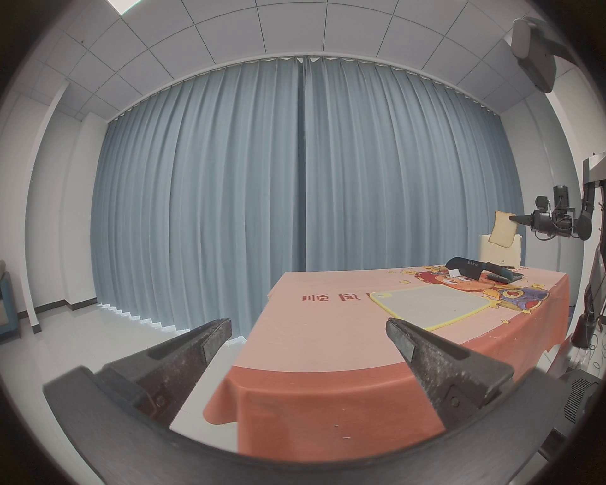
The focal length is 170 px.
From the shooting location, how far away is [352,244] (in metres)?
1.215

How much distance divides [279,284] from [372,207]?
98.9 centimetres

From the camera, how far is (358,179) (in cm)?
118.7

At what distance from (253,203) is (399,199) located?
1.153 meters

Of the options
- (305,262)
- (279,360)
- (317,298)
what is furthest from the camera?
(305,262)

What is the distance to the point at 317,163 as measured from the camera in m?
1.187

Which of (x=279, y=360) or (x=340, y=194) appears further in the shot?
(x=340, y=194)

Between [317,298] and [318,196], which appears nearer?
[317,298]

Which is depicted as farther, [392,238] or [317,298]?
[392,238]

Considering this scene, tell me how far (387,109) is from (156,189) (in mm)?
2316

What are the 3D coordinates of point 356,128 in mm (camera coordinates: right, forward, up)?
(444, 1174, 940)

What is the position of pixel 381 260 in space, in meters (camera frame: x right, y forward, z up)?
(0.612, 1.204, -0.150)

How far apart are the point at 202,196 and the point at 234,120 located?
2.450 feet

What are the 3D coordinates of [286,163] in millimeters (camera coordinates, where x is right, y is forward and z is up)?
(-126, 1190, 595)

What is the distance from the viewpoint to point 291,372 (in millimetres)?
156

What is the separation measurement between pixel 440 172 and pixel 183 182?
233.9 centimetres

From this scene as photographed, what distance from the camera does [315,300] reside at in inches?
14.98

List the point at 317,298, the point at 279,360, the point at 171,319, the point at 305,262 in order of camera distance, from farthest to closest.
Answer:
1. the point at 171,319
2. the point at 305,262
3. the point at 317,298
4. the point at 279,360

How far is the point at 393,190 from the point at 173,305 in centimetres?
217.2

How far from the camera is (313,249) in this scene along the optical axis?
1184mm

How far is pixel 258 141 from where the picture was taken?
119.8 centimetres

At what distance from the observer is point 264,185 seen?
1189mm

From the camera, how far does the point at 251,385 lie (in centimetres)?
13.4
